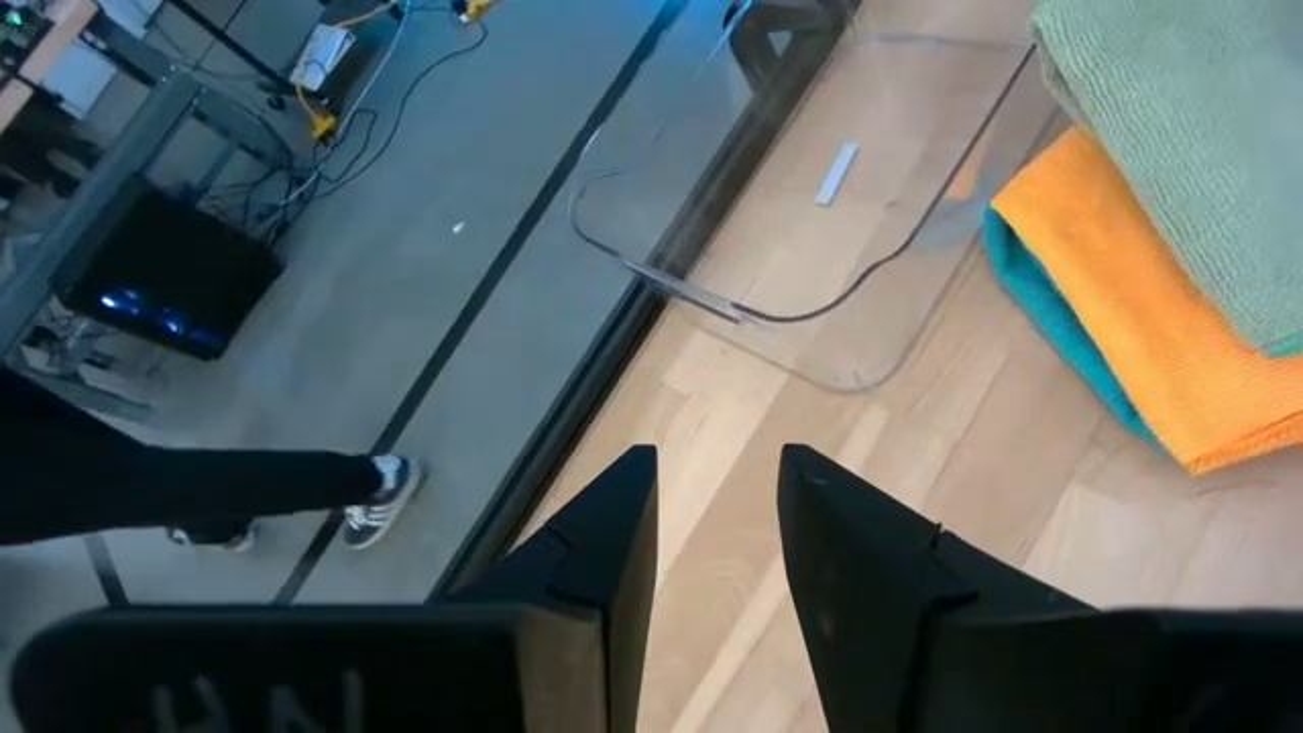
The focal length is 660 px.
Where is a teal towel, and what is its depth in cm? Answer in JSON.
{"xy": [1021, 273], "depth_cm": 31.4}
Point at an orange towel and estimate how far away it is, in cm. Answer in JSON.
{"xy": [1214, 396], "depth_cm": 24.2}
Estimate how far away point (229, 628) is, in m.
0.035
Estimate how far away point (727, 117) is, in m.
0.442
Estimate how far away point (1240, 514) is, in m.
0.249
